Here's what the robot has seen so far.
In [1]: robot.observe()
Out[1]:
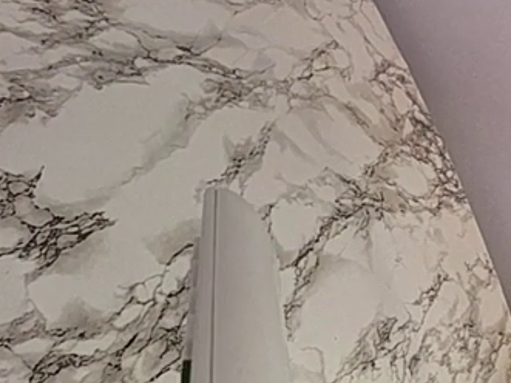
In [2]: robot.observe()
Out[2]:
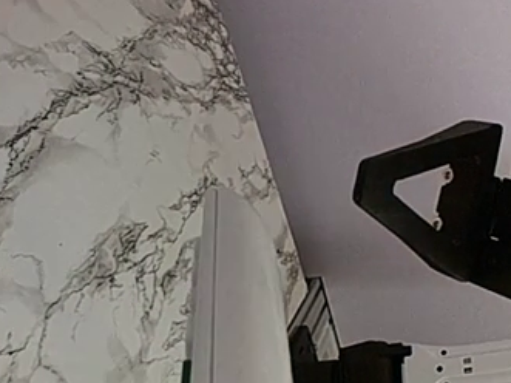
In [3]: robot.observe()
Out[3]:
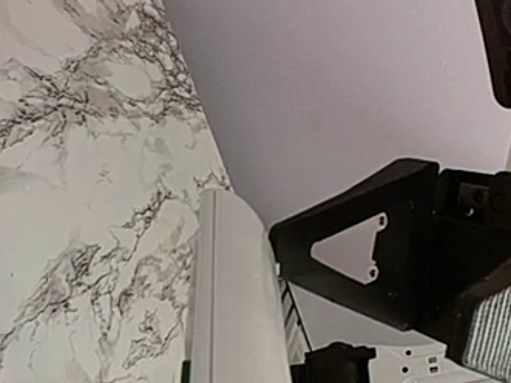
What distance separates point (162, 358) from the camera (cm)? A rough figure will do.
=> About 45 cm
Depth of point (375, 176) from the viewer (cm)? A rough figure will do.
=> About 19 cm
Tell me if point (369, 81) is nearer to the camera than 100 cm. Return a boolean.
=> True
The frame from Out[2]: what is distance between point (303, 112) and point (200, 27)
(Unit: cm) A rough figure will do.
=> About 19 cm
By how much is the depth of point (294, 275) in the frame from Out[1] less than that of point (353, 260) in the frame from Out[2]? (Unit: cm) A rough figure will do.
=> 31 cm
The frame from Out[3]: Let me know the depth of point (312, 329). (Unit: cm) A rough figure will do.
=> About 79 cm
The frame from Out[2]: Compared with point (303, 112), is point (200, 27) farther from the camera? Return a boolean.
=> False
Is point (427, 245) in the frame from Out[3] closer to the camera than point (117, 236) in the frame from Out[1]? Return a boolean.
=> True
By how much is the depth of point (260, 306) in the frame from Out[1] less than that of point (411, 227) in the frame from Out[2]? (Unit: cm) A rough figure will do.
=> 8 cm
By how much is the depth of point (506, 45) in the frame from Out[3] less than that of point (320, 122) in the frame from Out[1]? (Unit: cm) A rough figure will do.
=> 37 cm
